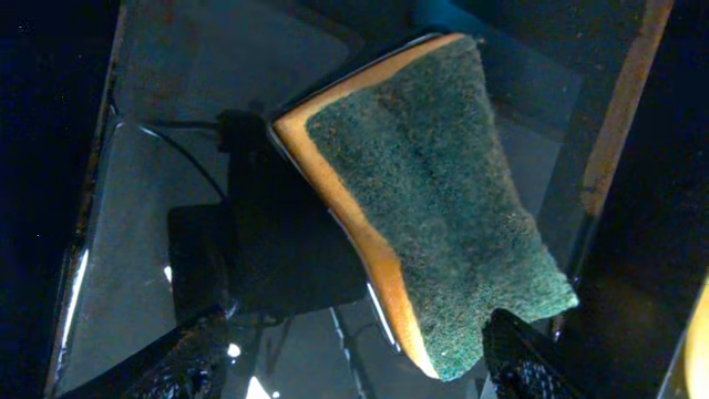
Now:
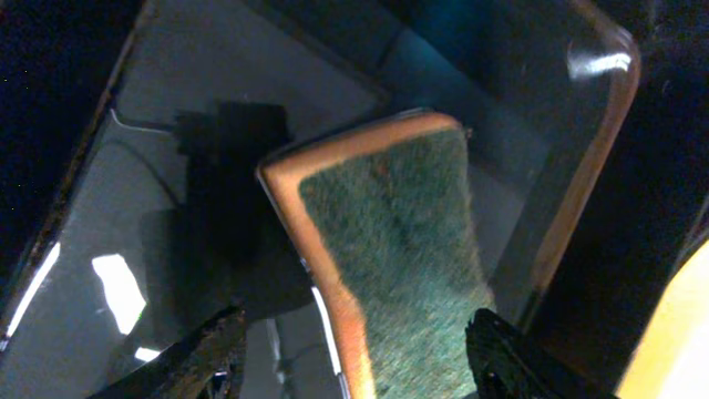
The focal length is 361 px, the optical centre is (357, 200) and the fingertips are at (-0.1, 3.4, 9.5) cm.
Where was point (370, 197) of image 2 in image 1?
[383, 129]
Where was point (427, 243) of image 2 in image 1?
[452, 171]
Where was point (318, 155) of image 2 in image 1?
[324, 94]
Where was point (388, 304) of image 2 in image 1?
[420, 239]
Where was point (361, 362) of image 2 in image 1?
[402, 305]
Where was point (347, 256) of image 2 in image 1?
[367, 192]
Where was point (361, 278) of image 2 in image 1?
[386, 214]
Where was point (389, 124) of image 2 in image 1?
[393, 55]
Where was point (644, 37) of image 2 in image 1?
out of view
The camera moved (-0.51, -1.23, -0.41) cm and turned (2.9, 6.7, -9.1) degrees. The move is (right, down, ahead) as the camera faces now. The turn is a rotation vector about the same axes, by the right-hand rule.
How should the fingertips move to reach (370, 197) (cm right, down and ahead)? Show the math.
Match in image 1: (383, 129)
Lens distortion: small
Without the rotation = (383, 129) rotated by (-2.9, -6.7, 9.1) degrees = (350, 150)
Disparity in y = 150 - 197 = -47 px
Pixels from centre = 150 - 200 = -50 px
Depth = (focal length * move down - pixels from centre * move ahead) / disparity = (361 * (-1.23) - (-50) * (-0.41)) / (-47) = (-444.03 - 20.5) / (-47) = -464.53 / (-47) = 9.9 cm
Right of the camera = (x - centre x) * depth / focal length = (370 - 357) * 9.9 / 361 = 0.4 cm
Down from the camera = (y - centre y) * depth / focal length = (197 - 200) * 9.9 / 361 = -0.1 cm
From the fingertips = (right, down, depth) - fingertips = (0.4, -0.1, 9.9) - (-0.1, 3.4, 9.5) = (0.5, -3.5, 0.4) cm
Between the fingers? no
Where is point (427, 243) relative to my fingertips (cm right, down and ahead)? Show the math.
Match in image 1: (452, 171)
Lens distortion: small
Without the rotation = (452, 171) rotated by (-2.9, -6.7, 9.1) degrees = (410, 201)
Disparity in y = 201 - 243 = -42 px
Pixels from centre = 201 - 200 = 1 px
Depth = (focal length * move down - pixels from centre * move ahead) / disparity = (361 * (-1.23) - 1 * (-0.41)) / (-42) = (-444.03 - (-0.41)) / (-42) = -443.62 / (-42) = 10.6 cm
Right of the camera = (x - centre x) * depth / focal length = (427 - 357) * 10.6 / 361 = 2.1 cm
Down from the camera = (y - centre y) * depth / focal length = (243 - 200) * 10.6 / 361 = 1.3 cm
From the fingertips = (right, down, depth) - fingertips = (2.1, 1.3, 10.6) - (-0.1, 3.4, 9.5) = (2.2, -2.1, 1.1) cm
Between the fingers? no
